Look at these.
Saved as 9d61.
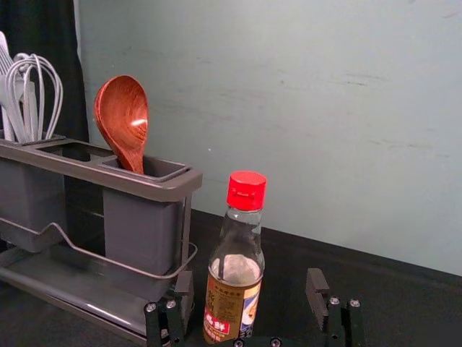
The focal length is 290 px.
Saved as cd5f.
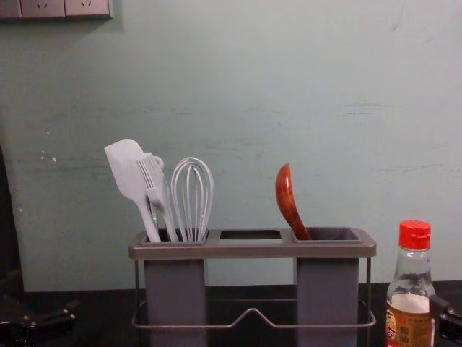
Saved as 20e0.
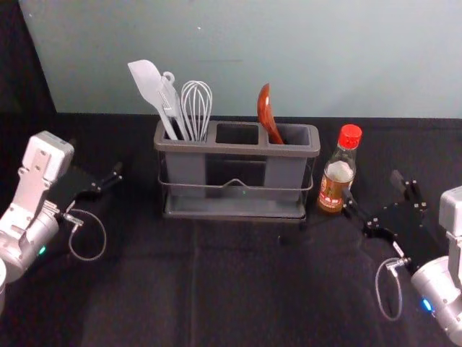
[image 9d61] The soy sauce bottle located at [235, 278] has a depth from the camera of 8.9 in.
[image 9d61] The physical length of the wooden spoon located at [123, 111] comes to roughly 2.9 in.
